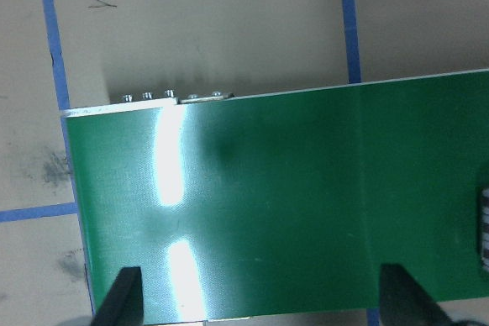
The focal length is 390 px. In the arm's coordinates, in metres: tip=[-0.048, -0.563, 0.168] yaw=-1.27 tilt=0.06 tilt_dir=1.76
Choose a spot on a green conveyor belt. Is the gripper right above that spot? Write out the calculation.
Green conveyor belt: pixel (265, 204)
Spot straight below the gripper: (255, 205)
Gap right in the picture ≈ 0.007 m
Gap up in the picture ≈ 0.001 m
Picture right, in the arm's axes = (cos(yaw), sin(yaw)) = (cos(-1.27), sin(-1.27)) = (0.296, -0.955)
Picture up, in the arm's axes = (-sin(yaw), cos(yaw)) = (0.955, 0.296)
Move = gap right × picture right + gap up × picture up = 0.007 × (0.296, -0.955) + 0.001 × (0.955, 0.296) = (0.003, -0.006) m
New position = tip + move = (-0.048, -0.563) + (0.003, -0.006) = (-0.045, -0.569) m
Distance to move = √(0.003² + (-0.006)²) = 0.007 m
Lined up (within 0.02 m)? 0.007 < 0.02, so yes
